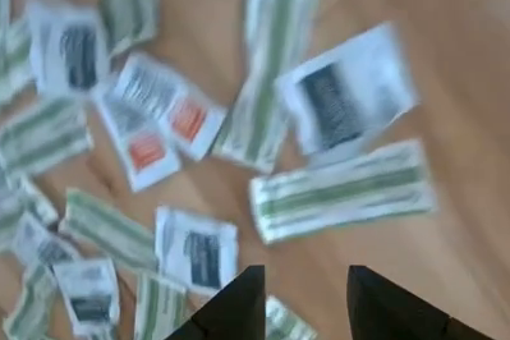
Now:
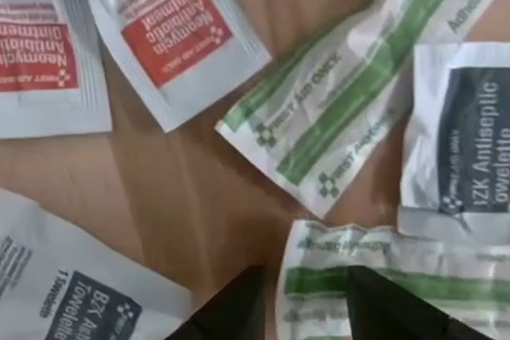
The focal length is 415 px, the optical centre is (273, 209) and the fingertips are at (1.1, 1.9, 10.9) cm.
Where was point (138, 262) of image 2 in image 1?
[211, 219]
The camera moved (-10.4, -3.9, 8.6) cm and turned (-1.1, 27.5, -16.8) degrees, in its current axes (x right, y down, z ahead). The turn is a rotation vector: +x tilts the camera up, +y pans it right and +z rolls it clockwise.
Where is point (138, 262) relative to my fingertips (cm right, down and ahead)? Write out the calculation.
In image 1: (211, 219)
Lens distortion: small
With the camera's turn undone = (211, 219) rotated by (1.1, -27.5, 16.8) degrees = (-24, 156)
Shift in x = -24 − 138 = -162 px
Pixels from centre = -24 − 273 = -297 px
Depth = (focal length × move right − pixels from centre × move ahead) ÷ shift = (415 × (-10.4) − (-297) × 8.6) ÷ (-162) = (-4316 − (-2554.2)) ÷ (-162) = -1761.8 ÷ (-162) = 10.9 cm
Right of the camera = (x − centre x) × depth ÷ focal length = (138 − 273) × 10.9 ÷ 415 = -3.5 cm
Down from the camera = (y − centre y) × depth ÷ focal length = (262 − 209) × 10.9 ÷ 415 = 1.4 cm
Offset = (right, down, depth) − fingertips = (-3.5, 1.4, 10.9) − (1.1, 1.9, 10.9) = (-4.6, -0.5, 0.0) cm
Between the fingers? maybe
